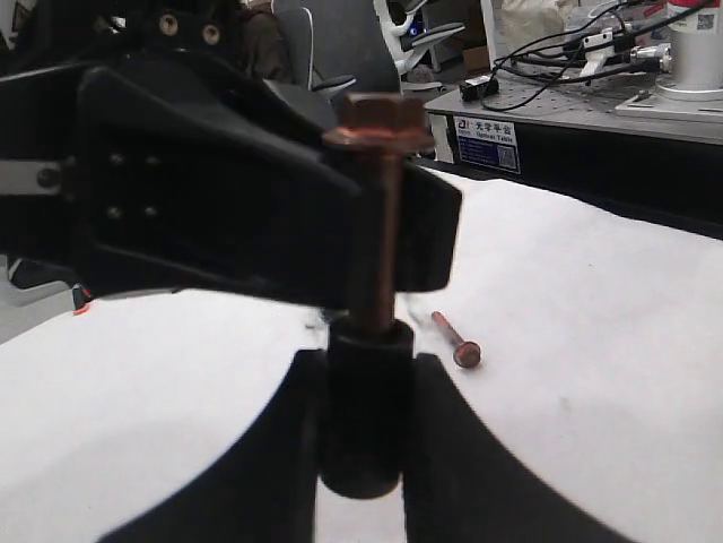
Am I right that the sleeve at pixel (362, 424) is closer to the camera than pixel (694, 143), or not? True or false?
True.
